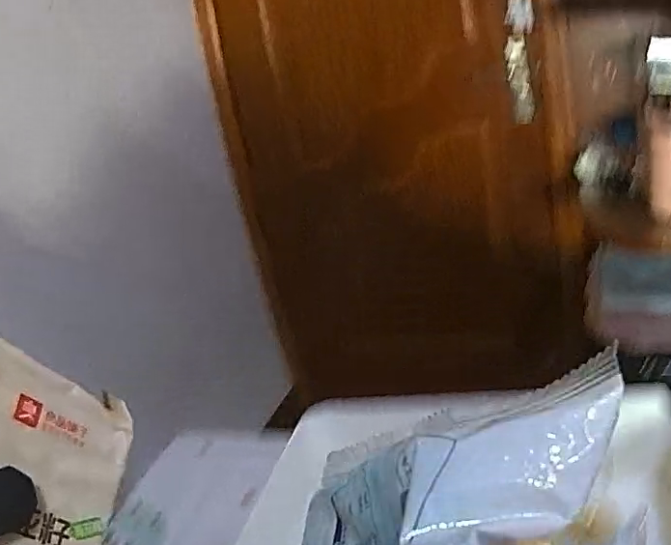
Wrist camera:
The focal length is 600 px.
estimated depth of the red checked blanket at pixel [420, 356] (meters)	Not visible
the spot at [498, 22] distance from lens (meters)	1.274
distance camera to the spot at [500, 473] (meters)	0.109
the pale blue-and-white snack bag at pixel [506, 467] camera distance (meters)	0.110
